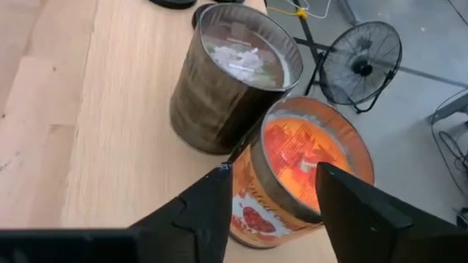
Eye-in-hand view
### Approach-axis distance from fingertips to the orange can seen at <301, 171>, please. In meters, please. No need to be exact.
Something like 0.04m.

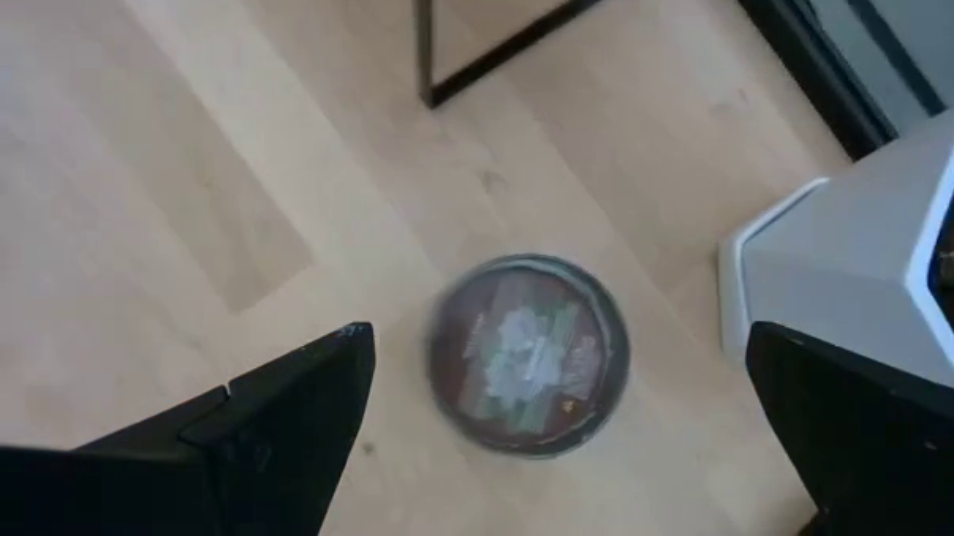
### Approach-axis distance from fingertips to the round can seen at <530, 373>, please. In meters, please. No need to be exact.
Something like 0.07m.

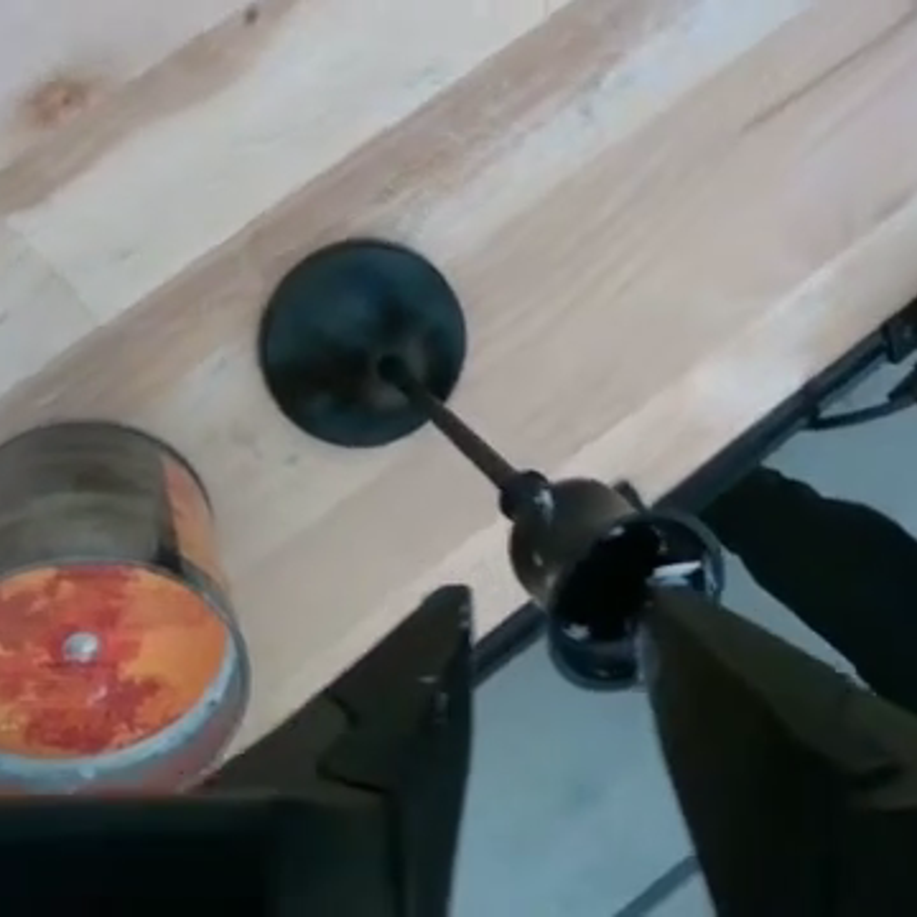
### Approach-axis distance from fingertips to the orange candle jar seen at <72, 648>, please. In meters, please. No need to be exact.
Something like 0.08m.

